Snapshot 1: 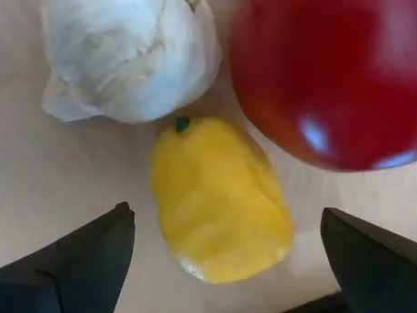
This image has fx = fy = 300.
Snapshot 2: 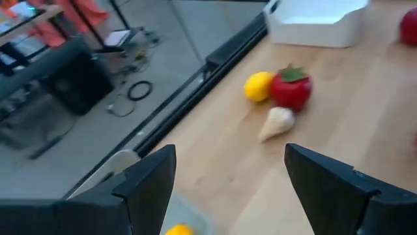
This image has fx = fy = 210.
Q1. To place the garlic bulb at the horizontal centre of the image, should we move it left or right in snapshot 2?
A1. Left

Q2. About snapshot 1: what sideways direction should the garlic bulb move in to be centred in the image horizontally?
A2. Right

